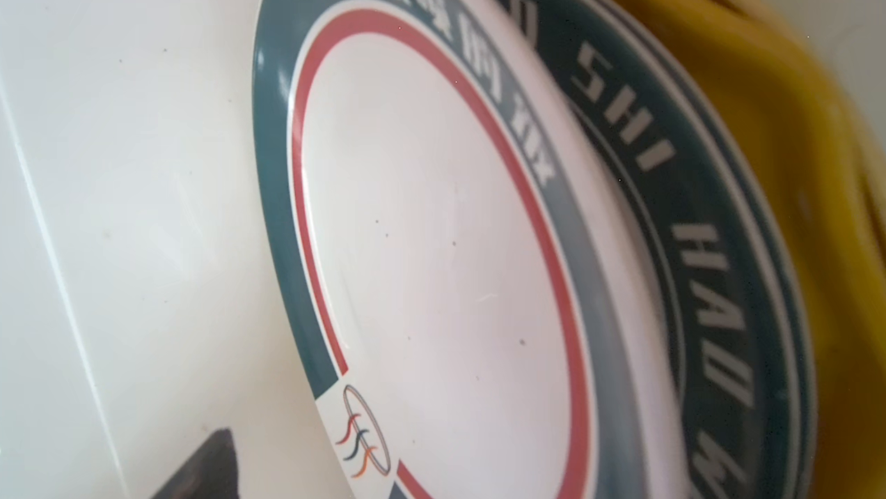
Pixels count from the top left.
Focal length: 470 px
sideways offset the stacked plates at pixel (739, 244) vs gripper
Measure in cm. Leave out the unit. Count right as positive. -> +5.2
